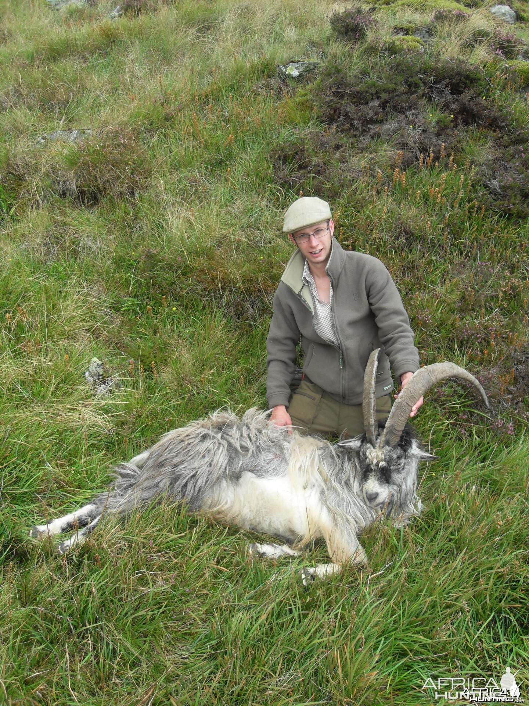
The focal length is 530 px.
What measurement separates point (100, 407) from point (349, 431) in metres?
1.94

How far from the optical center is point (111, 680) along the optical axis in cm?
252

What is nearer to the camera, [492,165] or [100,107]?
[492,165]

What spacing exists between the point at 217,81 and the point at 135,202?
8.13 feet

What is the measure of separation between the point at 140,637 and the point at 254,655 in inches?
23.2

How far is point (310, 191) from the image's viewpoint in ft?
18.4

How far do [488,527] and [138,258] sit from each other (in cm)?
379

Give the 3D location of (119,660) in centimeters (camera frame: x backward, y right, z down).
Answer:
(-257, -70, 149)

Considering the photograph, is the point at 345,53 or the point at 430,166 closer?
the point at 430,166

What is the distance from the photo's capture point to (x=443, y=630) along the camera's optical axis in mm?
2814

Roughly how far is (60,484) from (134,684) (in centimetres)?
140

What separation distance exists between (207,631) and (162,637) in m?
0.23

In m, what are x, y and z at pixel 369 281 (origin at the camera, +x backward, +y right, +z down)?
(-3.87, 0.76, -0.52)

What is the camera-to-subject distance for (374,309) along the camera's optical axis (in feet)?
12.8

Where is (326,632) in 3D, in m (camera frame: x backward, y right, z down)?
(-2.72, 0.31, 1.43)

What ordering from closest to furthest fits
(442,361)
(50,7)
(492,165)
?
1. (442,361)
2. (492,165)
3. (50,7)

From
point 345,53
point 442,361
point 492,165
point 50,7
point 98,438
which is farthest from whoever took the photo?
point 50,7

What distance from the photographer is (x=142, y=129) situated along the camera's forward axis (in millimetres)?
6344

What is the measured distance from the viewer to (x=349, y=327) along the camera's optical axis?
13.0 feet

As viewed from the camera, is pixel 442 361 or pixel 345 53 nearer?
pixel 442 361

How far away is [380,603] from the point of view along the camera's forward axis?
2879mm

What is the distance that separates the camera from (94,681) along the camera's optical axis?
2.49 m

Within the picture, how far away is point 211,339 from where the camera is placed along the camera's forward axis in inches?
184
